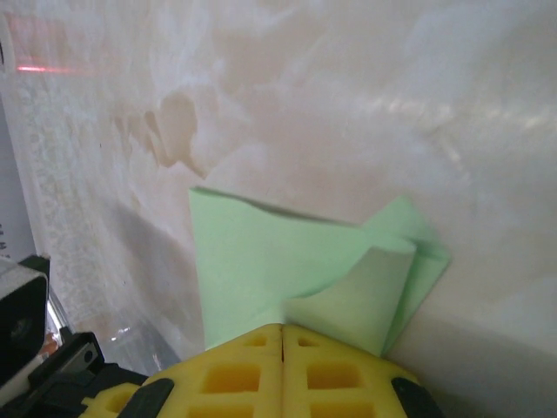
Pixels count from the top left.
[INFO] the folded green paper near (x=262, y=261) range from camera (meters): 0.097
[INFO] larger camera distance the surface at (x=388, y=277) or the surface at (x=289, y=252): surface at (x=289, y=252)
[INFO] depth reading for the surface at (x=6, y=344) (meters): 0.129
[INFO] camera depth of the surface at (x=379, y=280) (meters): 0.069
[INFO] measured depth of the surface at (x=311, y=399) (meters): 0.058
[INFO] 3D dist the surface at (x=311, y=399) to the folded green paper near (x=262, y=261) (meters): 0.044
